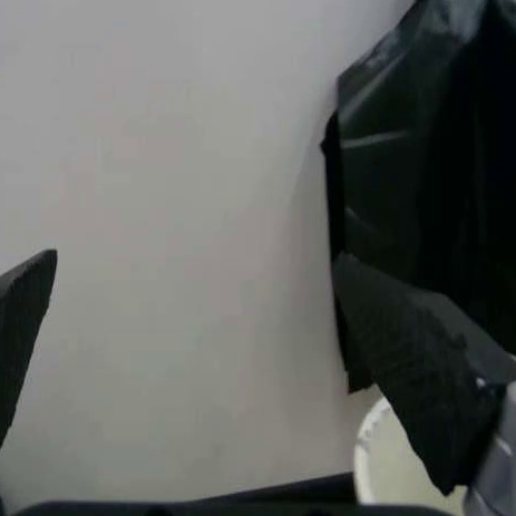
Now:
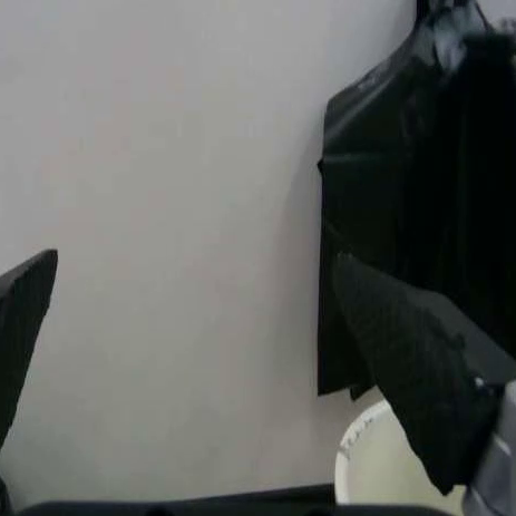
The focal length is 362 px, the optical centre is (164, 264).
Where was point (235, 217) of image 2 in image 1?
[239, 208]
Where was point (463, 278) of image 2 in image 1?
[479, 260]
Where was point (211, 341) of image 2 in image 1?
[216, 340]
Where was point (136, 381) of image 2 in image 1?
[138, 386]
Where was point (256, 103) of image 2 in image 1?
[260, 84]
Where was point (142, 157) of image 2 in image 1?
[139, 147]
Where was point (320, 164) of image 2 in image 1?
[328, 147]
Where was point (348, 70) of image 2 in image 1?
[356, 46]
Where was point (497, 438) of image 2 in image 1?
on the gripper
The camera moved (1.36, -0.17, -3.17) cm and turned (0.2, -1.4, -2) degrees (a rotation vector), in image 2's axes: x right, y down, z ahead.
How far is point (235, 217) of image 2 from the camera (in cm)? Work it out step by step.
Same point in image 1: (239, 208)
Lens distortion: small, but non-square pixels can throw off triangulation
Depth ≈ 52.2 cm
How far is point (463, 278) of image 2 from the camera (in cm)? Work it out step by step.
Same point in image 1: (479, 260)
Lens distortion: small
With the camera's turn undone = (479, 260) rotated by (-0.2, 1.4, 2) degrees = (495, 273)
Shift in x = 495 − 463 = 32 px
Pixels from centre = 495 − 164 = 331 px
Depth = (focal length × move right − pixels from centre × move ahead) ÷ shift = (362 × 1.36 − 331 × (-3.17)) ÷ 32 = (492.32 − (-1049.27)) ÷ 32 = 1541.59 ÷ 32 = 48.2 cm
